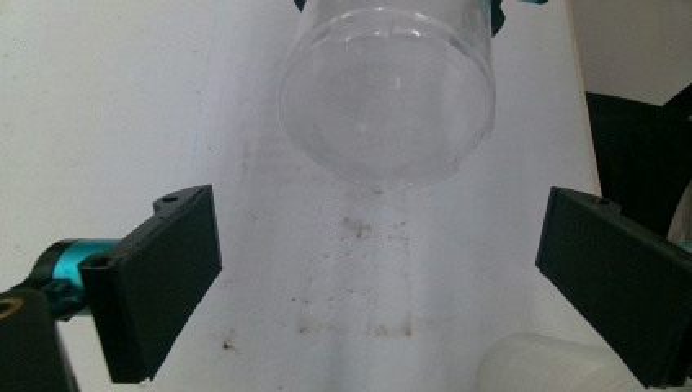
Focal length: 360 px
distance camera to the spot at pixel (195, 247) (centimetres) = 8.8
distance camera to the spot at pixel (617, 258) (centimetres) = 7.6
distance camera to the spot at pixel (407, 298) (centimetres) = 23.9
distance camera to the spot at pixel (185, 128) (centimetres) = 27.0
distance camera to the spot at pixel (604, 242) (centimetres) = 8.0
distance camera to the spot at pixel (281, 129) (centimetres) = 27.1
